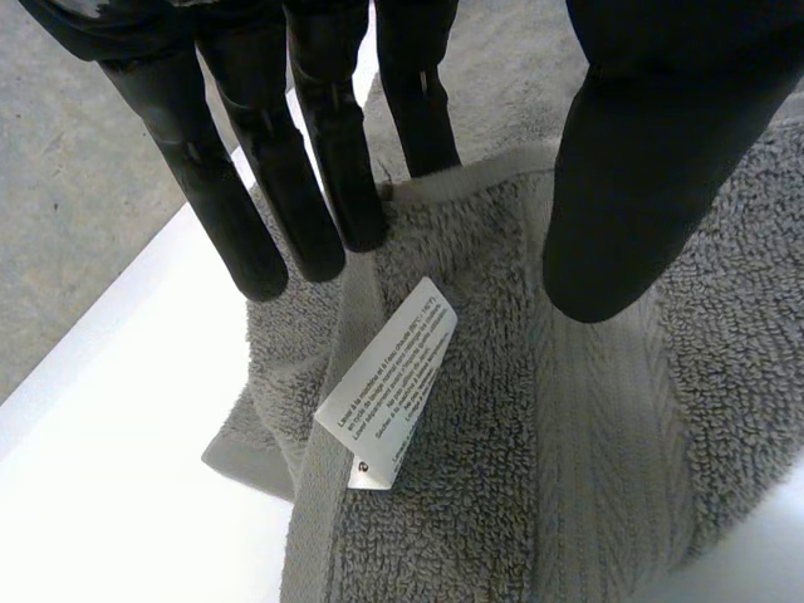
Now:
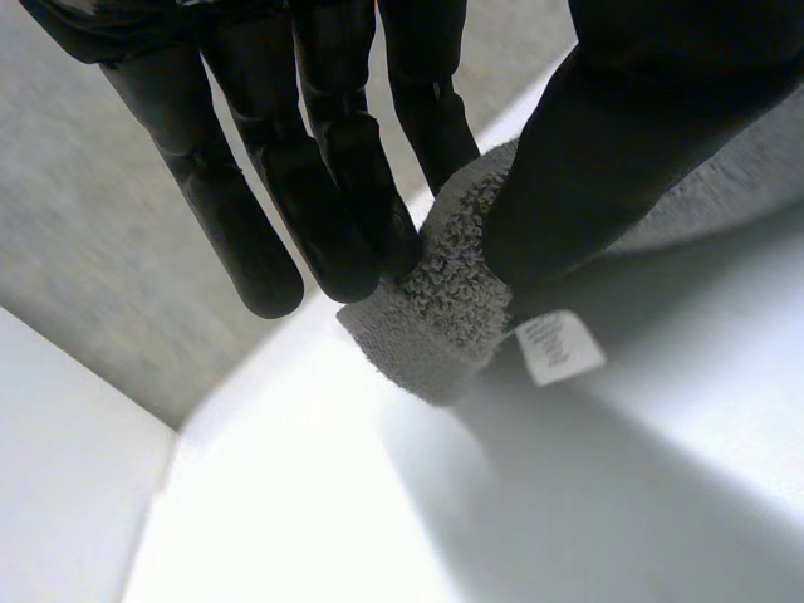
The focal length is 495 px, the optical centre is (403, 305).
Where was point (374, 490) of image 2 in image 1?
[114, 553]
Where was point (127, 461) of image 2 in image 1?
out of view
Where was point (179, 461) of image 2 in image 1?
out of view
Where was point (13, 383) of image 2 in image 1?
out of view
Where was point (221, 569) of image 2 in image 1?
out of view
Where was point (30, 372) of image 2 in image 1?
out of view
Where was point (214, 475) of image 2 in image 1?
out of view
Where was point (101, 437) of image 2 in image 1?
out of view
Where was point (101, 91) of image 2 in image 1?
out of view
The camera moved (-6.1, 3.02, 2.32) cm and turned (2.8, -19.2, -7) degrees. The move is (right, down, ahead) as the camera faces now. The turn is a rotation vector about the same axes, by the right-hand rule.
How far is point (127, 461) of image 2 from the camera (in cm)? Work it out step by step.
In image 1: out of view, so can't triangulate
Depth by eye ≈ 52.3 cm
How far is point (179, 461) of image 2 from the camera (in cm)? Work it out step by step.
In image 1: out of view, so can't triangulate
Depth by eye ≈ 55.3 cm
